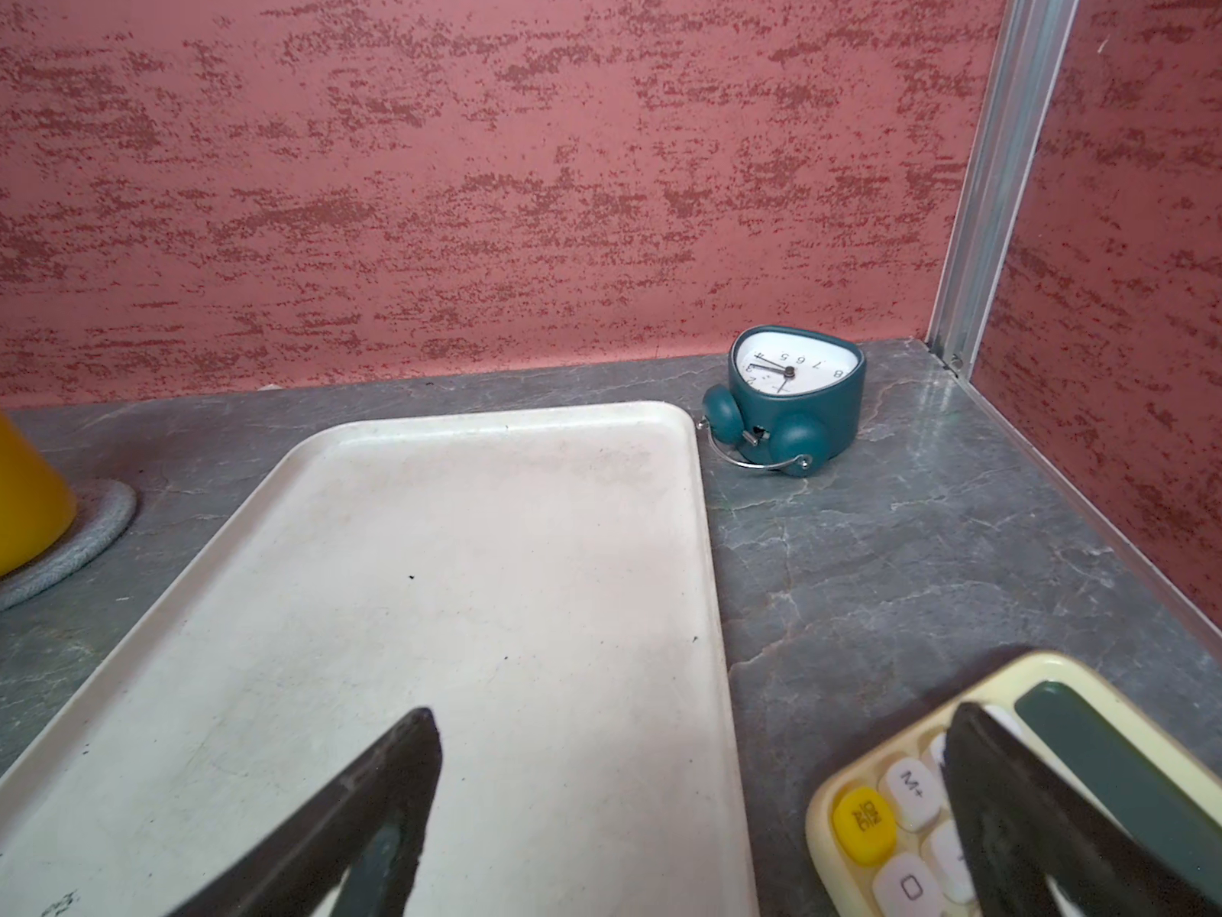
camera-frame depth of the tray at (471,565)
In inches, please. 10.7 inches.
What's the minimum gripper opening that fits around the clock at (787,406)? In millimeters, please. 90 millimeters.
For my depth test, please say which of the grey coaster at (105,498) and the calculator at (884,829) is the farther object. The grey coaster.
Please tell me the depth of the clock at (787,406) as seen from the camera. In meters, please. 0.294 meters.
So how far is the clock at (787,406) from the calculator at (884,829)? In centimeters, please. 19.0 centimeters.
